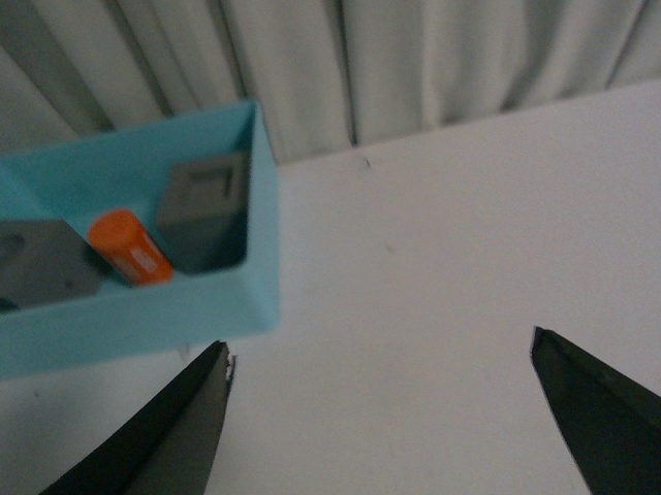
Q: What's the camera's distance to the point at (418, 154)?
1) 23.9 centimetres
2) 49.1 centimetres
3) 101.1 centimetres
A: 2
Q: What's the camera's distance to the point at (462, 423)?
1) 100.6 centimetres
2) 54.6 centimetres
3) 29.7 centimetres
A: 3
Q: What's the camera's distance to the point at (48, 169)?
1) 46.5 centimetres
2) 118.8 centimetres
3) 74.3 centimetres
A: 1
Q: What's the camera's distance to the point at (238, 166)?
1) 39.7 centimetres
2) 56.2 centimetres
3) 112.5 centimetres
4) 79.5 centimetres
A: 1
